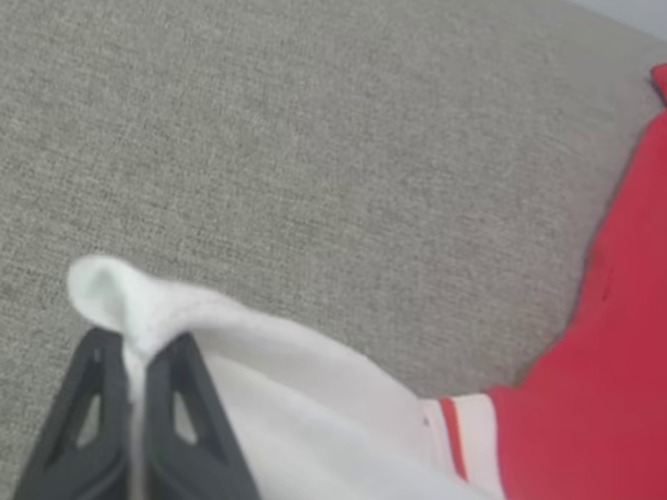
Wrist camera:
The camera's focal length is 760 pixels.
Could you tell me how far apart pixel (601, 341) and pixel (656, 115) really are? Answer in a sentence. It comes to 155 millimeters.
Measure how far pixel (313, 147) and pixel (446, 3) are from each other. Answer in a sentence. It's about 151 millimeters.
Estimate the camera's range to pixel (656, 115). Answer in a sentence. The camera is 353 millimeters from pixel (656, 115).
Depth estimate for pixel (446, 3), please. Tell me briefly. Close to 360 millimeters.
